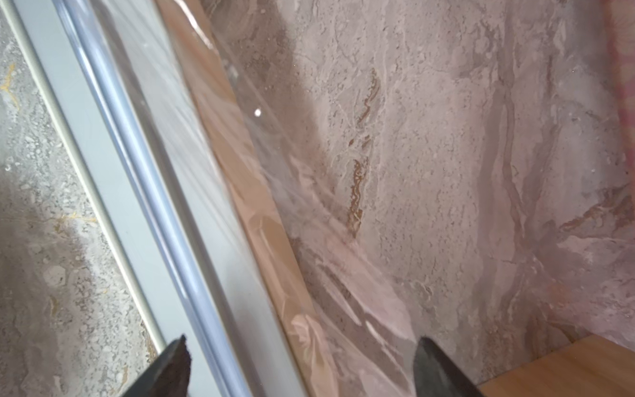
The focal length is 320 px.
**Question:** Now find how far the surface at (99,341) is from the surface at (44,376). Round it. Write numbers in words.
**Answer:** Three centimetres.

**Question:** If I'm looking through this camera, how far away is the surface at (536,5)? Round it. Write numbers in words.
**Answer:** Twenty-three centimetres.

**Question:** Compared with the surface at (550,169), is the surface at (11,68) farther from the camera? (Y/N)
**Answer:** N.

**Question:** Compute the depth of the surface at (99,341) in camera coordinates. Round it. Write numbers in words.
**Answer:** Seventeen centimetres.

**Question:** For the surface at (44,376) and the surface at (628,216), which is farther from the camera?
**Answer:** The surface at (628,216).

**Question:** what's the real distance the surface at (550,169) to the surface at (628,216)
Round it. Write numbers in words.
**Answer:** Nine centimetres.

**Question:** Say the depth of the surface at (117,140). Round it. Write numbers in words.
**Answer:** Fifteen centimetres.

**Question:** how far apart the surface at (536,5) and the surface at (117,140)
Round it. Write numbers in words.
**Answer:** Twenty-eight centimetres.

